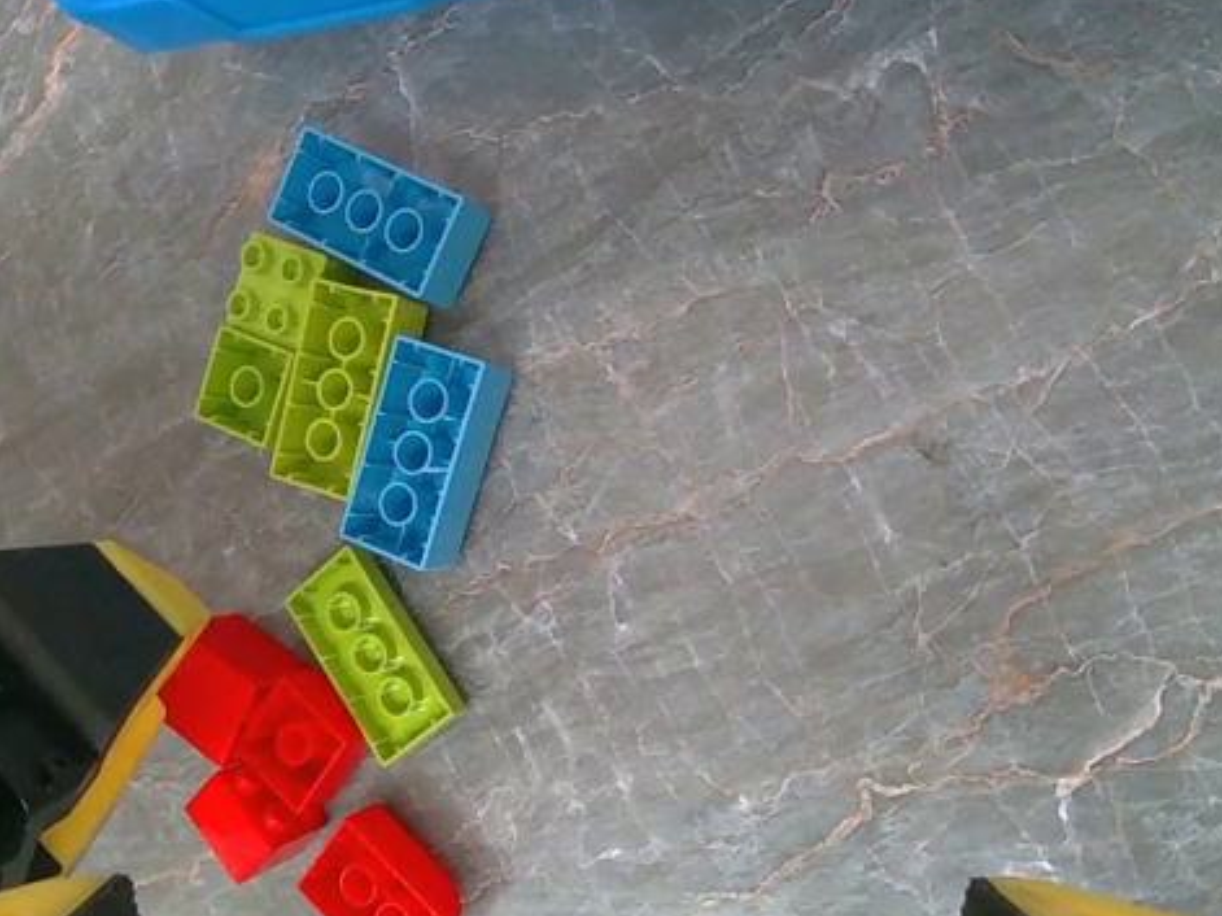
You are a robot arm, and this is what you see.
Question: Looking at the picture, what's the actual width of the light blue lego located at (x=442, y=400)?
Answer: Probably around 3.6cm.

Question: the depth at the lime green brick located at (x=247, y=380)?
Answer: 33.0cm, roughly.

Question: The on-edge studded lime brick located at (x=367, y=642): how long?
Answer: About 6.4cm.

Question: I want to know how far the light blue lego located at (x=442, y=400) is from the camera.
Answer: I'd estimate 30.7cm.

